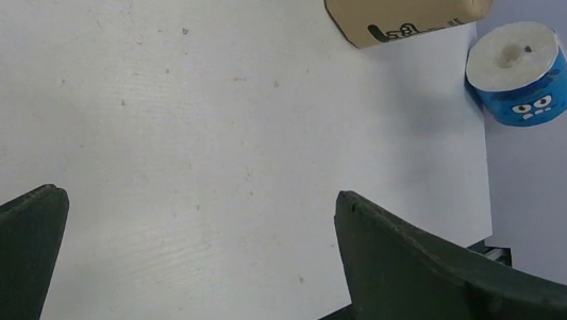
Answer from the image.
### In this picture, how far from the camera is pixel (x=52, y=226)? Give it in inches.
~5.1 in

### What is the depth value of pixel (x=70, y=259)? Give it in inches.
~8.9 in

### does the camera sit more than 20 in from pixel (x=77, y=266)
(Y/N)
N

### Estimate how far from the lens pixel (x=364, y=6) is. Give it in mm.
~405 mm

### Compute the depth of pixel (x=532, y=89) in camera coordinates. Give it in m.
~0.629 m

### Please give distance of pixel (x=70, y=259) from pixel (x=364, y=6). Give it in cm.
~31.3 cm

